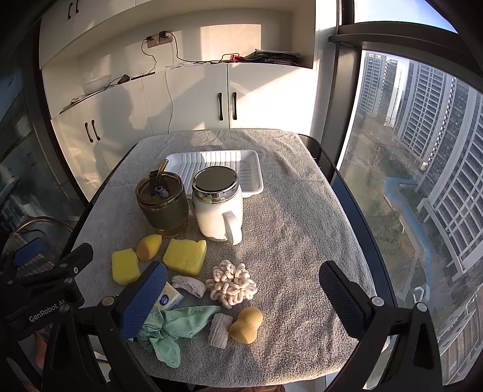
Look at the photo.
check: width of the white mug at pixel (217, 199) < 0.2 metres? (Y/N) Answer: Y
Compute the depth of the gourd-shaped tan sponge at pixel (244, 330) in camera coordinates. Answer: About 0.204 metres from the camera.
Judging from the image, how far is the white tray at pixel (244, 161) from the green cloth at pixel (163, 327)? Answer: ~0.466 metres
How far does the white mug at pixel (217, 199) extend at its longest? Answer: I make the white mug at pixel (217, 199) about 0.136 metres.
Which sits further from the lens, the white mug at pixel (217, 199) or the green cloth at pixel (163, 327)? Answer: I'd go with the white mug.
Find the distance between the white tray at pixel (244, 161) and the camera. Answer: Approximately 0.534 metres.
